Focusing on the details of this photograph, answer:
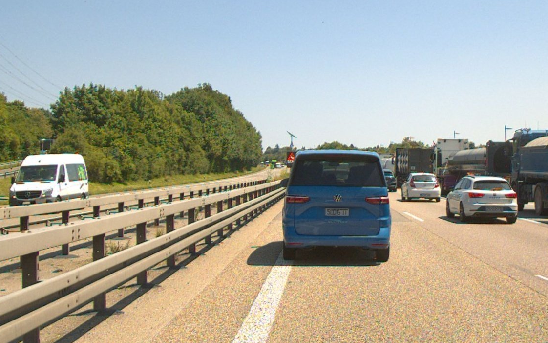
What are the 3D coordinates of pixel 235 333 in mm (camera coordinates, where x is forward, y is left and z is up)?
(7584, 361, -1476)

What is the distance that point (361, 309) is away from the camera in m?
8.99

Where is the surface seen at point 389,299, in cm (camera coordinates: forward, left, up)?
(960, -141, -149)

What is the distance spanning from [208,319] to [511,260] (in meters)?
7.34

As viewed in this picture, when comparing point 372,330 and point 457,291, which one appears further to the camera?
point 457,291

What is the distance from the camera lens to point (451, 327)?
780 centimetres

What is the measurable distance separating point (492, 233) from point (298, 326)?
510 inches

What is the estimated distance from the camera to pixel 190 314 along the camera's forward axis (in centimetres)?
863

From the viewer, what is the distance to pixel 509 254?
14753mm

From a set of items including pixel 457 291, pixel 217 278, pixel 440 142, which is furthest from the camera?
pixel 440 142

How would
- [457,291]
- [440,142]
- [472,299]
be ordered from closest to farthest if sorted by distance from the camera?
[472,299] → [457,291] → [440,142]

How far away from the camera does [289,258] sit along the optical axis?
13414 mm

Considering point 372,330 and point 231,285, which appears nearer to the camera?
point 372,330

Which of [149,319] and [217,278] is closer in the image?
[149,319]

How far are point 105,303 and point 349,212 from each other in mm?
5272

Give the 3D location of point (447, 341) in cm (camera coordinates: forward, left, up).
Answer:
(710, -158, -148)

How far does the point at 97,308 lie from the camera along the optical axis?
340 inches

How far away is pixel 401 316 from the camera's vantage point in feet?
27.6

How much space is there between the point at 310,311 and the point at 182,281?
119 inches

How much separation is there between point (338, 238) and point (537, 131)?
72.7 ft

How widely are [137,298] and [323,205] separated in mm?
4103

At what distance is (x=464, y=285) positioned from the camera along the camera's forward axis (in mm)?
10832

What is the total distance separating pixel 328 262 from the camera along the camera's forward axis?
1358 cm
